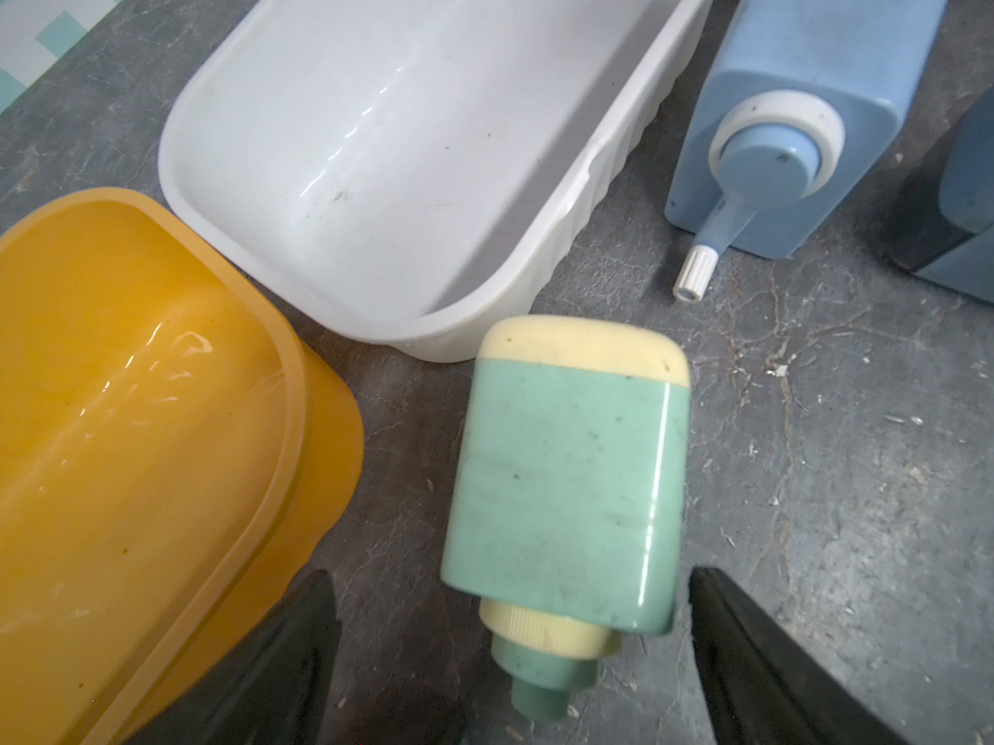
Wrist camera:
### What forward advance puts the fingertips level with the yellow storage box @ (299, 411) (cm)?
4.0

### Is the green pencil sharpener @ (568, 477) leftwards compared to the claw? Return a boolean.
false

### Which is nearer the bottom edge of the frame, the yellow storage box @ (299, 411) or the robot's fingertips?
the robot's fingertips

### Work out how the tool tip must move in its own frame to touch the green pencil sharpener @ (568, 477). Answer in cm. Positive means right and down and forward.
1.4, -2.5, 0.9

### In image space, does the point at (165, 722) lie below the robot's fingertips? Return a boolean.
true

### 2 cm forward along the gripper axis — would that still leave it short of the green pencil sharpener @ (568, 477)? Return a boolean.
false

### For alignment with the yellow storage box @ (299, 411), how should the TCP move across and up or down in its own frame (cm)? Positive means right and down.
-6.0, -2.1

